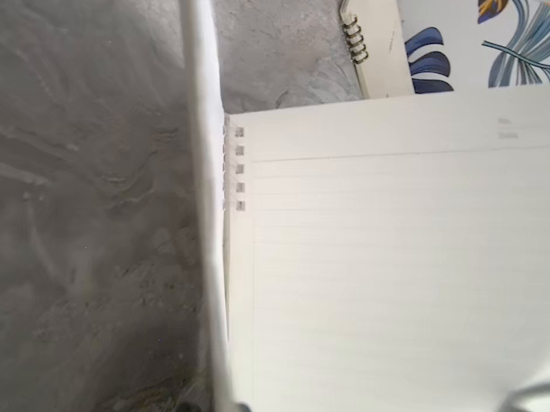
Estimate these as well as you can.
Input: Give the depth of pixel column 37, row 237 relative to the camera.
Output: 13.0 cm
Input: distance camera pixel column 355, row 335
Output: 17.3 cm
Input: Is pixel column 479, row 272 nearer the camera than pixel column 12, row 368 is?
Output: no
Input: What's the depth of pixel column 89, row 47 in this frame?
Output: 14.9 cm
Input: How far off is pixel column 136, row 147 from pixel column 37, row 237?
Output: 5.8 cm
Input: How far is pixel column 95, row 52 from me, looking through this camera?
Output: 15.2 cm
